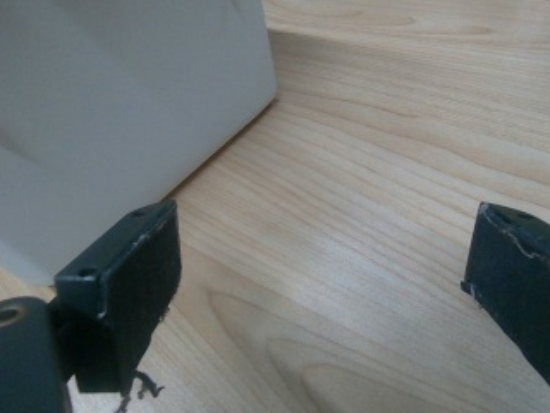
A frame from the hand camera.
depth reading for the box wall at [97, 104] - 129 millimetres.
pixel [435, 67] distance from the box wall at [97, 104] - 177 millimetres.
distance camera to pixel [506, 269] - 79 millimetres.
